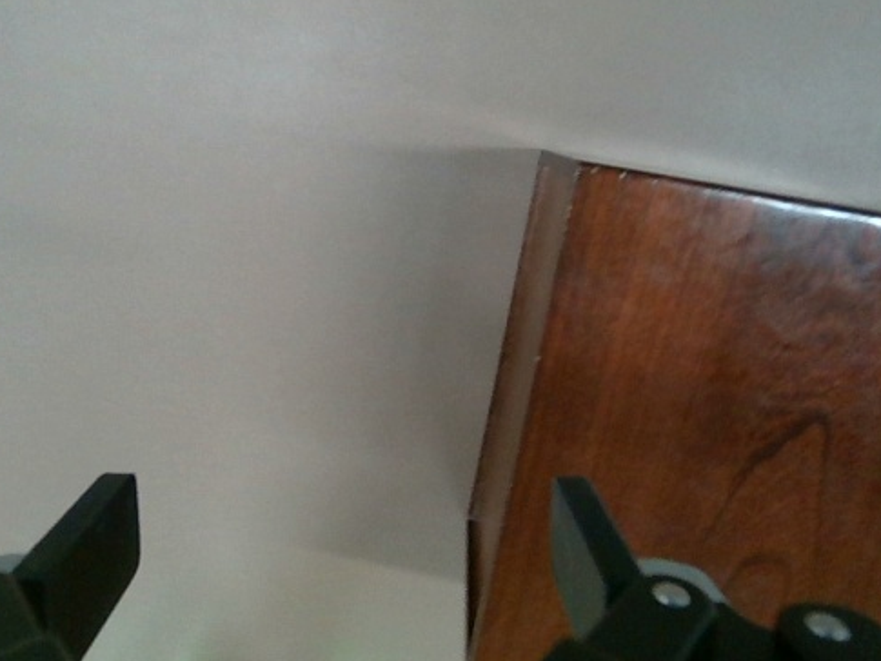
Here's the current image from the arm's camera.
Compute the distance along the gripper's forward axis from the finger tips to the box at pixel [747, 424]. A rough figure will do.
23 cm.

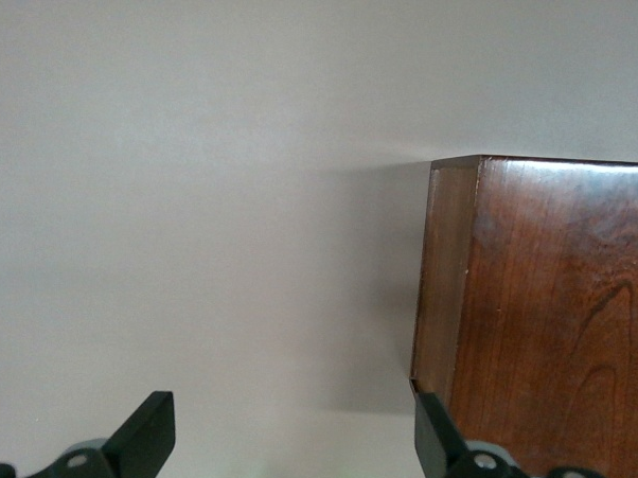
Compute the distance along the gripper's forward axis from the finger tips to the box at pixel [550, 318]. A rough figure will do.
25 cm.

